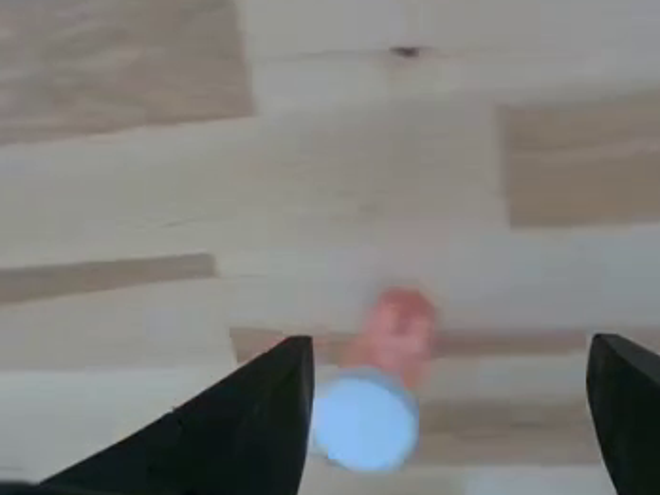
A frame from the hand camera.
Operator: What's the depth to the spot at <29, 266>?
Robot: 0.240 metres
Operator: How long would a straight line from the spot at <29, 266> to the spot at <649, 177> be?
Robot: 0.217 metres
Operator: Which has more distance from the camera: the spot at <61, 272> or the spot at <621, 74>?
Robot: the spot at <61, 272>
